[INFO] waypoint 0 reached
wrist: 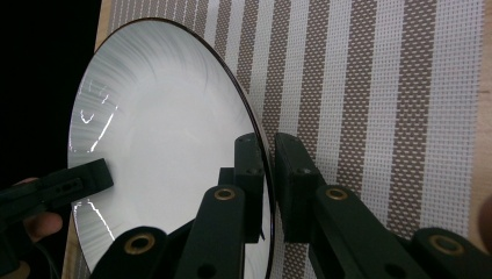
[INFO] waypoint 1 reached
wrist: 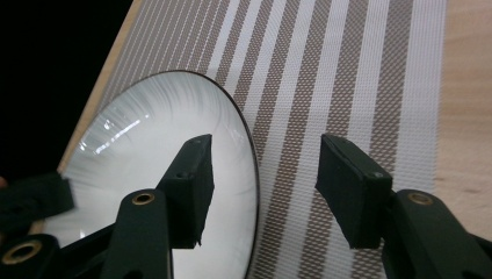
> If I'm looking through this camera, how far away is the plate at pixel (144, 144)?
0.197 m
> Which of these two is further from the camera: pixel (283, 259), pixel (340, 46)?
pixel (340, 46)
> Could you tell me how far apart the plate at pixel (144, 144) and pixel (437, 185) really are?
0.184 m
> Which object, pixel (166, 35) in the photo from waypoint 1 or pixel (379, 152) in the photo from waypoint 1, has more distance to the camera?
pixel (166, 35) in the photo from waypoint 1
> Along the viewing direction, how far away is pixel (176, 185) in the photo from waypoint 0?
0.172 m
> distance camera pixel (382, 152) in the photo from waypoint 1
0.119 m
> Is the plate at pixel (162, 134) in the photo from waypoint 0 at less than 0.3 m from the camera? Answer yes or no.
yes
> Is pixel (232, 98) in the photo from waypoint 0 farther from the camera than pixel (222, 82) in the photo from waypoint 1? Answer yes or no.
no
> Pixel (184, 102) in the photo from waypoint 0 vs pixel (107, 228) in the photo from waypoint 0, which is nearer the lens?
pixel (184, 102) in the photo from waypoint 0
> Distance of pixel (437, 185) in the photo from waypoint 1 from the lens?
0.104 m
